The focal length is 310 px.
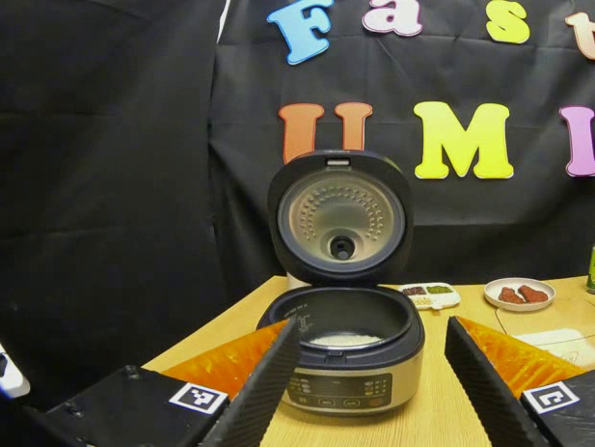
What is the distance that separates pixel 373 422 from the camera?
0.332m

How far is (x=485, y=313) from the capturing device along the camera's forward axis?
0.602 metres

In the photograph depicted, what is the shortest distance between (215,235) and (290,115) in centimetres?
54.3

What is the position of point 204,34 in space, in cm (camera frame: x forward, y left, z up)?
(89.6, 39.9, 74.4)

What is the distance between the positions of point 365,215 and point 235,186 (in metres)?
0.700

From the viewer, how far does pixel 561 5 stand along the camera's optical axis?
0.581 meters

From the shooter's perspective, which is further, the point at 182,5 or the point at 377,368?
the point at 182,5

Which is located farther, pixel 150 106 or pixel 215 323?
pixel 150 106

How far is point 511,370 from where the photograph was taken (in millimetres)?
81

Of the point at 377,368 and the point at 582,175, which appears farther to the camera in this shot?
the point at 582,175

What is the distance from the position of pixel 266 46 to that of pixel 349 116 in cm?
45.9

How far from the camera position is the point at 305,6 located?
0.907 m

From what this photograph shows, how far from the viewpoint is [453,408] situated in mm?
319

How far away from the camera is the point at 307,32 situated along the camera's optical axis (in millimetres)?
933

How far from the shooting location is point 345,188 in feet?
1.423

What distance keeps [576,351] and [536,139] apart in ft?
2.776

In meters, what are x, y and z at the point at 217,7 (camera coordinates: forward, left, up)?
(0.891, 0.391, 0.905)
